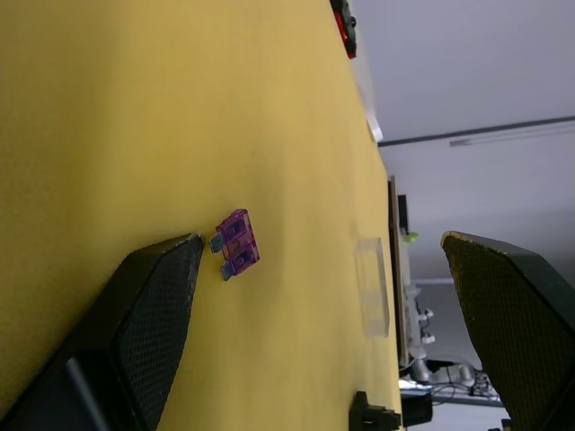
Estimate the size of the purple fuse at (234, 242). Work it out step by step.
Physical span ≈ 1.8 cm
Edges: (225, 219), (245, 269)
Span in the image = √((245 − 225)² + (269 − 219)²) = 54 px
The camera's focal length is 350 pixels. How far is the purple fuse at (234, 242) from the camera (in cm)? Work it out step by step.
Distance = focal length × physical span ÷ span in the image = 350 × 1.8 ÷ 54 = 11.7 cm
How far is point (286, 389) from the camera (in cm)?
15.4
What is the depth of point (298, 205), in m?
0.198
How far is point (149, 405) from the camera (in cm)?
6.6
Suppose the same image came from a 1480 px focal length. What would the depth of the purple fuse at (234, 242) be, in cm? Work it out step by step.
Distance = focal length × physical span ÷ span in the image = 1480 × 1.8 ÷ 54 = 49.3 cm
